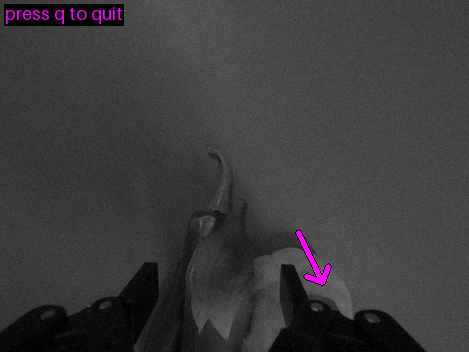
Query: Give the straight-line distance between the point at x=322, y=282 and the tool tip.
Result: around 5.9cm
